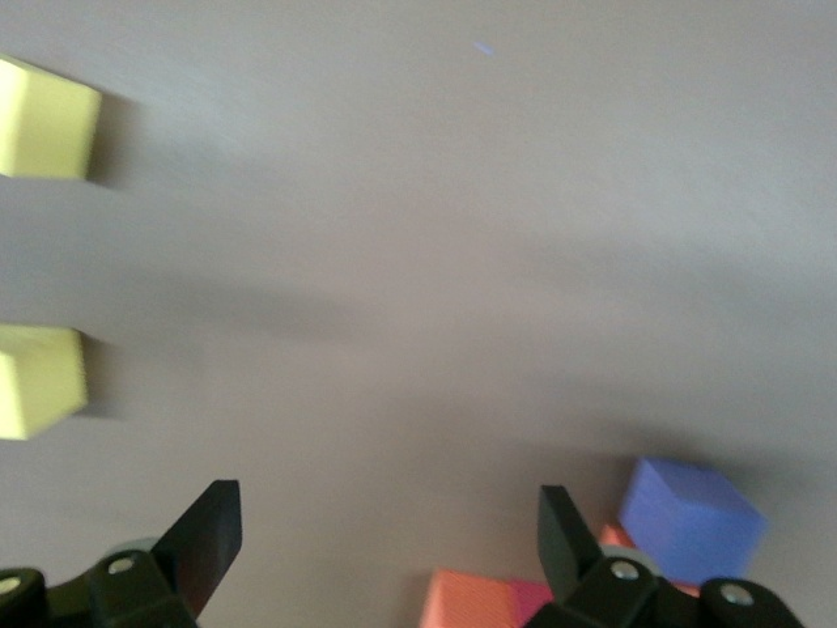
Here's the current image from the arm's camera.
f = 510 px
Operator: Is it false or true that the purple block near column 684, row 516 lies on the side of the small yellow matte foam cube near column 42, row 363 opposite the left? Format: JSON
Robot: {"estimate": "true"}
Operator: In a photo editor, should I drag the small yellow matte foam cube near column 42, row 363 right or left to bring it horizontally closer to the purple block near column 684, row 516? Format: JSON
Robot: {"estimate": "right"}
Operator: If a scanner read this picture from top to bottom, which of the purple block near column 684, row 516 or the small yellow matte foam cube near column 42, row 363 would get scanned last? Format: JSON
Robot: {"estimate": "the purple block"}
